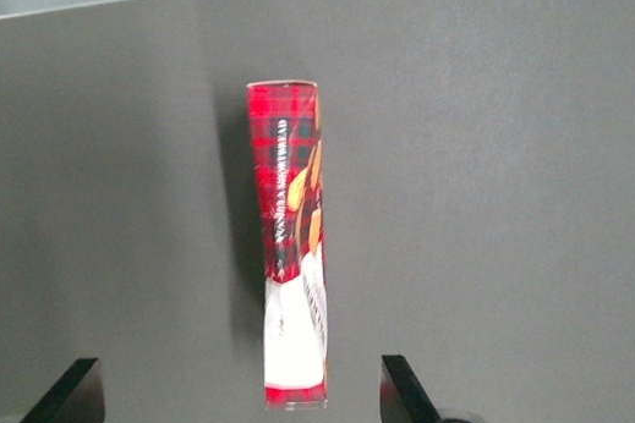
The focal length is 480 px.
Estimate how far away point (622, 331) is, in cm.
39.4
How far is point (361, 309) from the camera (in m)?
0.405
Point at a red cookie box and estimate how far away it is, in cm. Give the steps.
Position in the image: (294, 247)
Edge pixels: (282, 82), (301, 404)
Apparent size = sqrt((301 - 282)^2 + (404 - 82)^2) = 323 px
Real size ≈ 20.6 cm
Distance = focal length * real size / apparent size = 480 * 20.6 / 323 = 30.6 cm
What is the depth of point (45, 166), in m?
0.402
